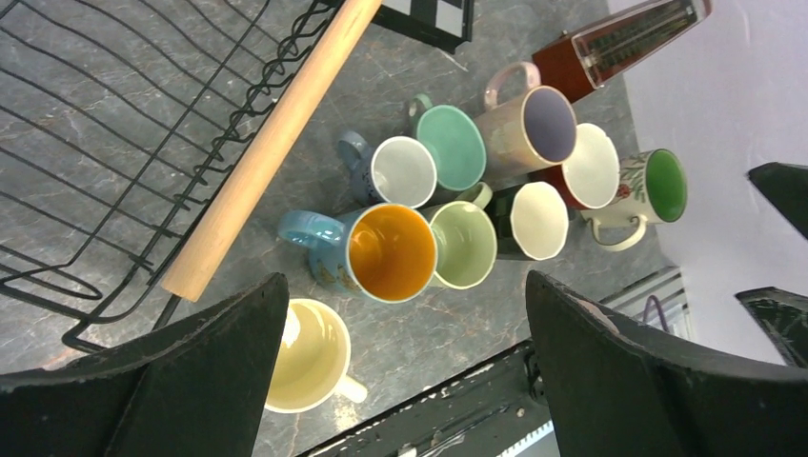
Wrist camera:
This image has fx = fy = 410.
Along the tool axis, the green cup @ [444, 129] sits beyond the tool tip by 311 millimeters.
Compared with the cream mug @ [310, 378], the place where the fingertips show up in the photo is higher.
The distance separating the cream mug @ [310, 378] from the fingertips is 256 millimeters.
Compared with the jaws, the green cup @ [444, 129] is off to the right.
